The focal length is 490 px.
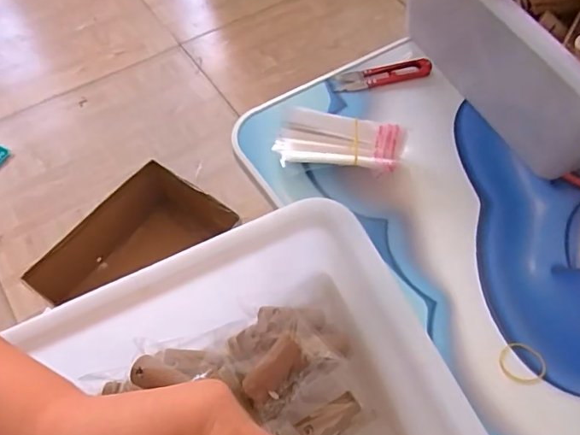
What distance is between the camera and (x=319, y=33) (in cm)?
132.5

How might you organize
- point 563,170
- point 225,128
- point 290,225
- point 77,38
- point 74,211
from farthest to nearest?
point 77,38 → point 225,128 → point 74,211 → point 563,170 → point 290,225

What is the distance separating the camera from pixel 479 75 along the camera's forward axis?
1.576 feet

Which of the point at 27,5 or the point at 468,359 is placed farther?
the point at 27,5

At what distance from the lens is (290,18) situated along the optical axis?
1404mm

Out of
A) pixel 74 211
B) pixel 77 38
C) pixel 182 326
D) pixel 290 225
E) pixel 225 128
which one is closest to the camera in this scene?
pixel 290 225

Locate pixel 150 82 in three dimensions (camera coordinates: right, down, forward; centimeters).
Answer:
(-34.6, -33.5, 122.9)

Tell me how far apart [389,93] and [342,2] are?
1096mm

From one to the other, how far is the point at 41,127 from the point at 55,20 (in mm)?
398

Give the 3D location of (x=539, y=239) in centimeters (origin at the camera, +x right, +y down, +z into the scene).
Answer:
(20.7, 1.9, 40.3)

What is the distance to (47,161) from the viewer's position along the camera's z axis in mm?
1092

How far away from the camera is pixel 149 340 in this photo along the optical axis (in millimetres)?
353

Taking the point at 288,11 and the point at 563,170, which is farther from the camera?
the point at 288,11

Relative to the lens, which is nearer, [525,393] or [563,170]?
[525,393]

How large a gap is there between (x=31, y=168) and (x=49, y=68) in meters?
0.351

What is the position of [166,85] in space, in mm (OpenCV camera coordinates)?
(-306, -328, 1228)

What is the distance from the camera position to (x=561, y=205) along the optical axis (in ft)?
1.383

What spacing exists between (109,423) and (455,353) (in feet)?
0.812

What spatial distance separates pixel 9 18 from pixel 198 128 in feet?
2.131

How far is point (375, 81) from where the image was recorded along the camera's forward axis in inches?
19.36

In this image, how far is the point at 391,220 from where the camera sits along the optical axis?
0.409m

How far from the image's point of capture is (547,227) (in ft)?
1.339

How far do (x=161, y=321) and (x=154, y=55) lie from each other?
109.7 centimetres
